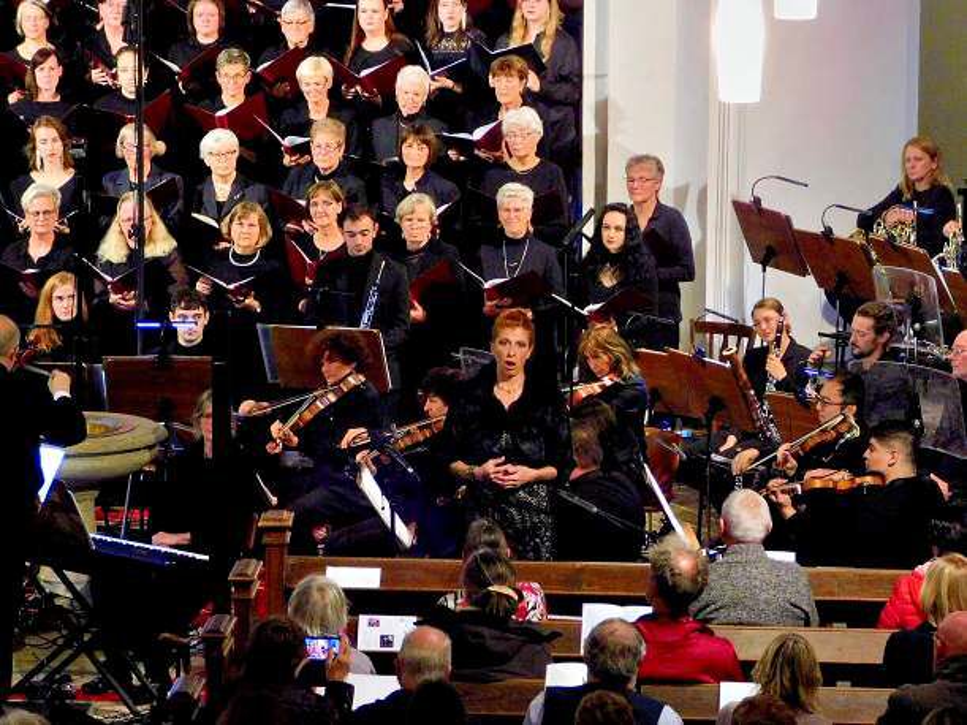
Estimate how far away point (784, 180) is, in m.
19.68
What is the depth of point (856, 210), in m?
19.75
